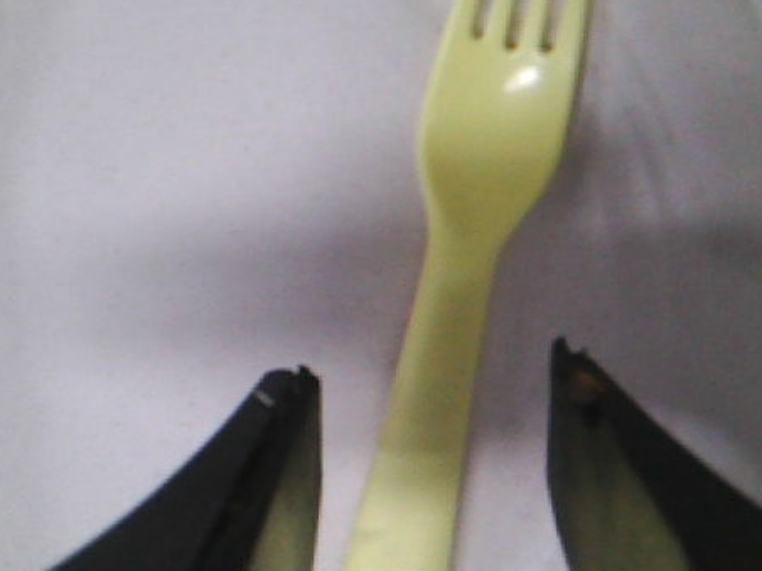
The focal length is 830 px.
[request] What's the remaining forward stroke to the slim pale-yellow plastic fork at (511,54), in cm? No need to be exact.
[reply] 4 centimeters ahead.
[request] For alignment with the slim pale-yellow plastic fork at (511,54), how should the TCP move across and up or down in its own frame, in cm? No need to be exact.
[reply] Shift 1 centimeter right and 4 centimeters up.
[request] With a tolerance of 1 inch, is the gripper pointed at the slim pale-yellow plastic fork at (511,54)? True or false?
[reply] False.
